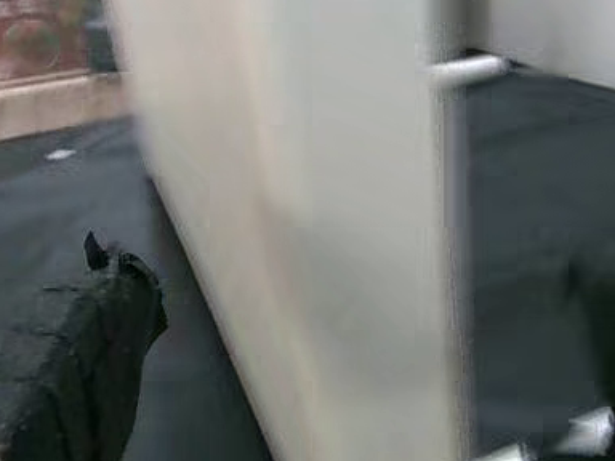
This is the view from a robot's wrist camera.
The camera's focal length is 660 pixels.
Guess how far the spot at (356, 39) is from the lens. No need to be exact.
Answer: About 11 centimeters.
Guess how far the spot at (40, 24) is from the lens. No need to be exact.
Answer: About 108 centimeters.
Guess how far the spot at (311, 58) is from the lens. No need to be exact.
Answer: About 11 centimeters.
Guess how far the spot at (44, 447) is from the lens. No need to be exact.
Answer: About 7 centimeters.
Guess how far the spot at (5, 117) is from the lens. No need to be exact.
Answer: About 110 centimeters.
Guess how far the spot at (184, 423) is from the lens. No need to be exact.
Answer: About 30 centimeters.
